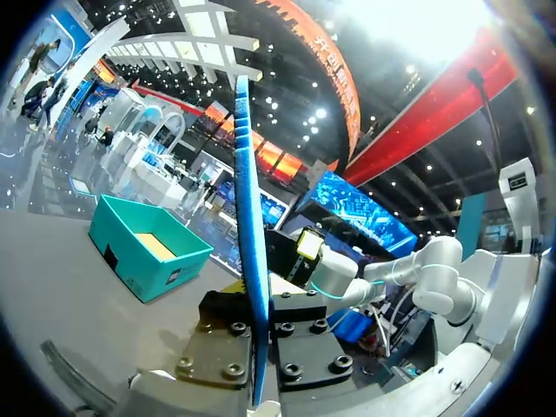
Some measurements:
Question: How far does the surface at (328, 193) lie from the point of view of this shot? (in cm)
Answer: The camera is 267.3 cm from the surface at (328, 193).

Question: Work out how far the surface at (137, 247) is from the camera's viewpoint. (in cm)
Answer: Its depth is about 33.8 cm.

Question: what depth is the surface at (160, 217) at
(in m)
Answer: The camera is 0.709 m from the surface at (160, 217).

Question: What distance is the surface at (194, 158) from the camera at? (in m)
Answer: Approximately 5.847 m.

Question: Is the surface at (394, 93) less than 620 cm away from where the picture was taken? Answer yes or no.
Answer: yes

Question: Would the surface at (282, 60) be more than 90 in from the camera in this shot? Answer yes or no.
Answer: yes

